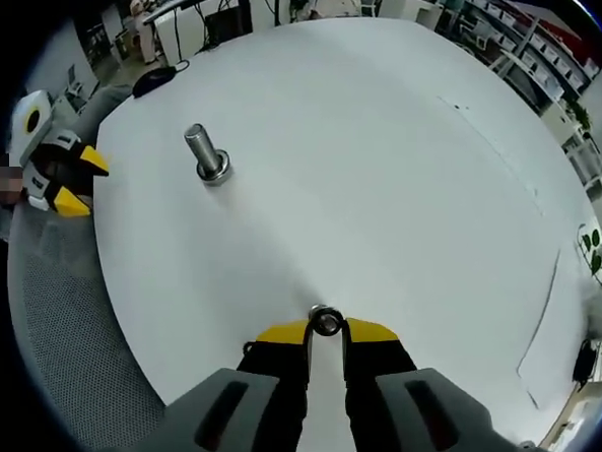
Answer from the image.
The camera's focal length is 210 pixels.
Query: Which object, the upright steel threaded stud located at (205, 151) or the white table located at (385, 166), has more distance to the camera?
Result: The white table.
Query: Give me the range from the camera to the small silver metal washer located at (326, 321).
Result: Around 12.2 centimetres.
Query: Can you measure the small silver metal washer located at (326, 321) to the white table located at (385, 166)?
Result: Around 17.0 centimetres.
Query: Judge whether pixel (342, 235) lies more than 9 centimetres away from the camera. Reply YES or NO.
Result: YES.
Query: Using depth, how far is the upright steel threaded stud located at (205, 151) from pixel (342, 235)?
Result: Around 14.4 centimetres.
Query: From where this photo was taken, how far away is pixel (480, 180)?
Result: Around 20.7 centimetres.
